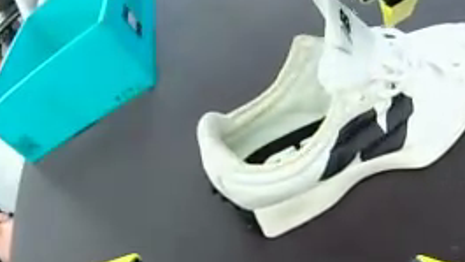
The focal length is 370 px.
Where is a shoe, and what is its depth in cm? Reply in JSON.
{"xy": [362, 102], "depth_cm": 27.7}
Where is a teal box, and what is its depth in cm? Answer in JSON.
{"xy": [81, 58], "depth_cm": 47.6}
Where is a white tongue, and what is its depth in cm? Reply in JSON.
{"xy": [346, 55], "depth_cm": 25.7}
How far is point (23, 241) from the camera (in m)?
0.464
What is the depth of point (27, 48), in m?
0.684
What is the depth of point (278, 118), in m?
0.334
